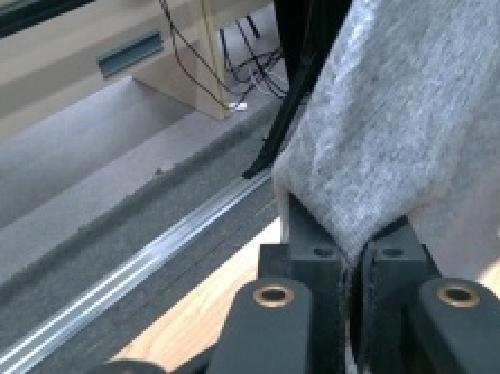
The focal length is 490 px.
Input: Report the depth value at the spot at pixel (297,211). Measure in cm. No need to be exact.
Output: 10 centimetres
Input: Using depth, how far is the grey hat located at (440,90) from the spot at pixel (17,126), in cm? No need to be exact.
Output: 134 centimetres
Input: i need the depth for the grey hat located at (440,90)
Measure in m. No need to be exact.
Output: 0.10 metres
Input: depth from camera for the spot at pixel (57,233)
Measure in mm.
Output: 1433 millimetres
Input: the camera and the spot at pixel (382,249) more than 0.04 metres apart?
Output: Yes
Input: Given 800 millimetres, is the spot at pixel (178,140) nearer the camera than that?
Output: No
